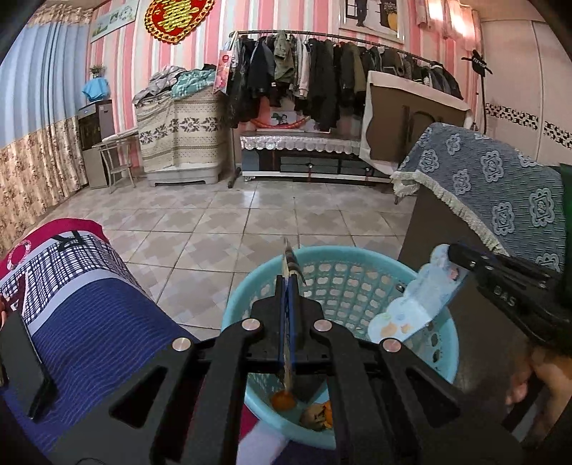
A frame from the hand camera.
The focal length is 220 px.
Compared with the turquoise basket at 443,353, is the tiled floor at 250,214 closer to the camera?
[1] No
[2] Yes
1
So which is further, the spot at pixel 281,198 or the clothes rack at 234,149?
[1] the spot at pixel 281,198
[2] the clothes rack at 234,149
2
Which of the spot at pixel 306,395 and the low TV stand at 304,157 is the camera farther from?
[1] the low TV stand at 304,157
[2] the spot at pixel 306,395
1
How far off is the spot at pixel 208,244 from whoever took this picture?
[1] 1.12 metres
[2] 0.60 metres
1
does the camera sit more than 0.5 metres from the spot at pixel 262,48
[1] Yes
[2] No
1
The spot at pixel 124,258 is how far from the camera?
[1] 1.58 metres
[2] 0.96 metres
2
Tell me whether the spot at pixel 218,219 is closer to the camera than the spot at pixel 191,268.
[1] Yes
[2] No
2
